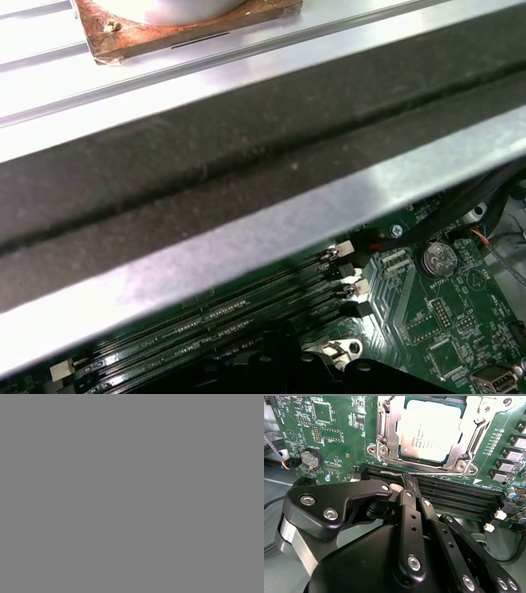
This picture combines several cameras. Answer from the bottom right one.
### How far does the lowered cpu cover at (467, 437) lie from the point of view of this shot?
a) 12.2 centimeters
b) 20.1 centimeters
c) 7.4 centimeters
a)

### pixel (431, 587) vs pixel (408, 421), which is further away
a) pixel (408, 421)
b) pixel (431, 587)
a)

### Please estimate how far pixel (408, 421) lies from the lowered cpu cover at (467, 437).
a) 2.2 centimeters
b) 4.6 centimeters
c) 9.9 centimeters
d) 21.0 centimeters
b)

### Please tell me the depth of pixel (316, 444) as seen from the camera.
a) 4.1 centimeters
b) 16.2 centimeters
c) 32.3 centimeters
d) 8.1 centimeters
b)

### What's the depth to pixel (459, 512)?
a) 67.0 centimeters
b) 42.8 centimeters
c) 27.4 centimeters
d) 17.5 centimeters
d)

